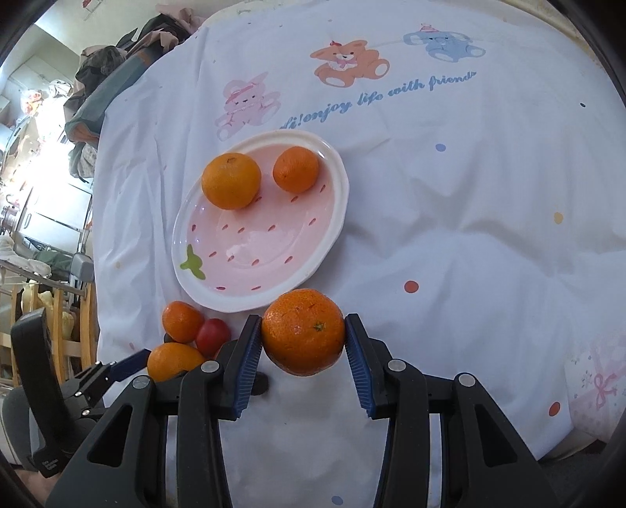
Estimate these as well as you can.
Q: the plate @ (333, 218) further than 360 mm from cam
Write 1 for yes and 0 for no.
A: 0
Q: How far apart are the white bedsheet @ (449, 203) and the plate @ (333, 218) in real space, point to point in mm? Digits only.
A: 98
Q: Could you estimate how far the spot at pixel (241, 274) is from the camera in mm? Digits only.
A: 227
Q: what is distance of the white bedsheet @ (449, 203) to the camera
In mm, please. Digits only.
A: 166
